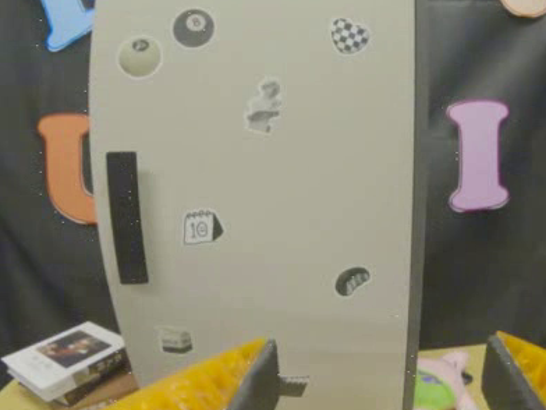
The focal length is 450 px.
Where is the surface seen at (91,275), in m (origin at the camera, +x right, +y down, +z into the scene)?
(-0.482, 0.214, 1.093)

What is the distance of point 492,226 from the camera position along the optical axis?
100.7 cm

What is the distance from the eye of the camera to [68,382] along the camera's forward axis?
2.440 ft

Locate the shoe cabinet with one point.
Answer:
(262,149)

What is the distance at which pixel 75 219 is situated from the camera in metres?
1.081

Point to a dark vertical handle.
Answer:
(126, 216)

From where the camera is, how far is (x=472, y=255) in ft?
3.378

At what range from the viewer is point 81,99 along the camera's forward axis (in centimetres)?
104.2

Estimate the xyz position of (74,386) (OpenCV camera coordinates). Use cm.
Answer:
(-41.2, 41.1, 75.4)

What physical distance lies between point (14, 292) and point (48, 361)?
447 mm

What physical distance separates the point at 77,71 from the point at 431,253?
1.037 metres

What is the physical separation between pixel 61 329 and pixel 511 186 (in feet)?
4.220

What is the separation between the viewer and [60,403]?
28.42 inches

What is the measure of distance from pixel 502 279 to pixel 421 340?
0.935ft

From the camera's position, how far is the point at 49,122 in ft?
3.458

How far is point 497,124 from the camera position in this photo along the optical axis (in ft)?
3.126
